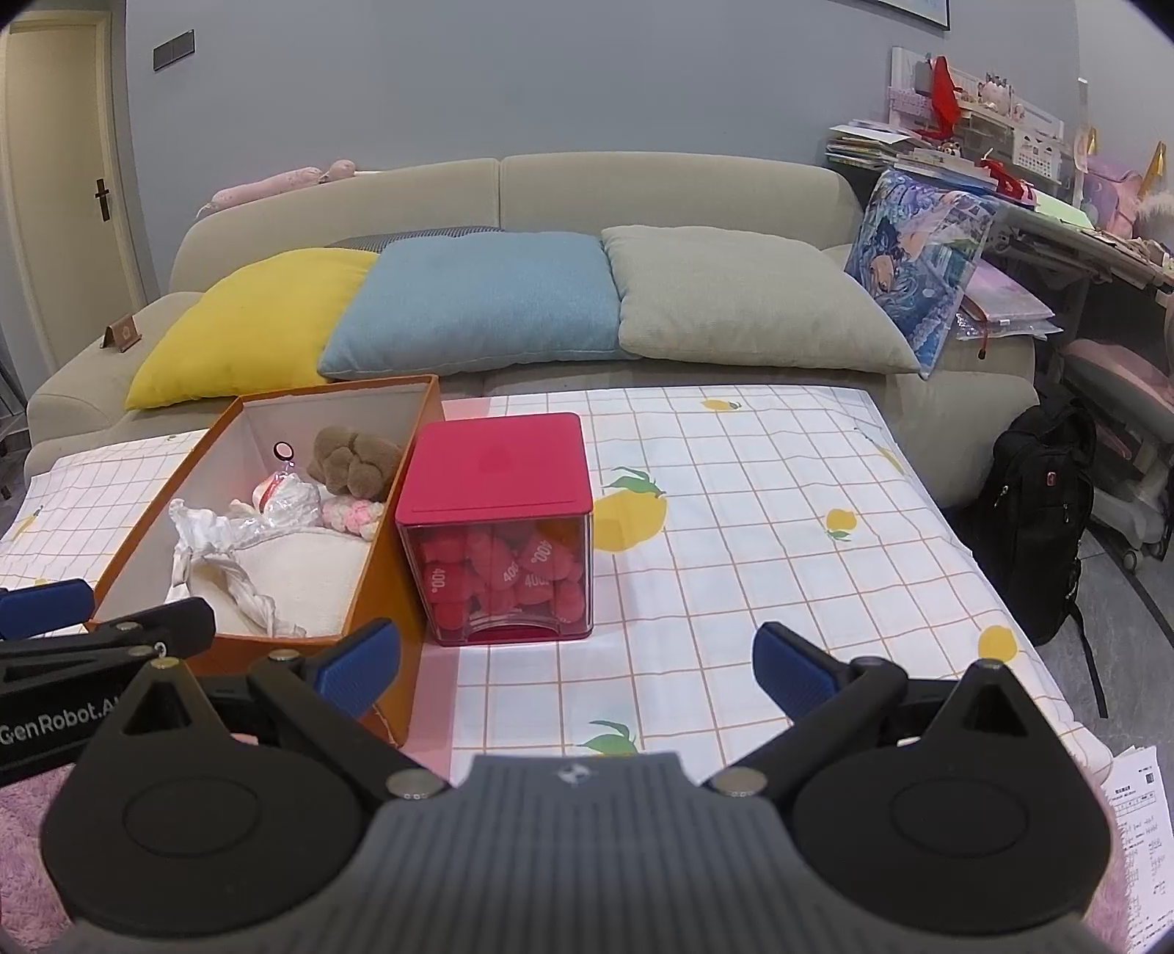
Prompt: Is the box at (x=495, y=505) more than 30cm wide, edge to edge?
Response: no

Prompt: How do the brown plush at (x=352, y=461) and the box at (x=495, y=505) compare, which is closer to the camera? Tell me briefly.
Response: The box is closer.

Prompt: the depth at the red lid at (x=478, y=468)? Tell me briefly.
Response: It's about 35.0cm away.

Prompt: Before I go further, how long is the box at (x=495, y=505)? Tell me briefly.
Response: My estimate is 16.2cm.

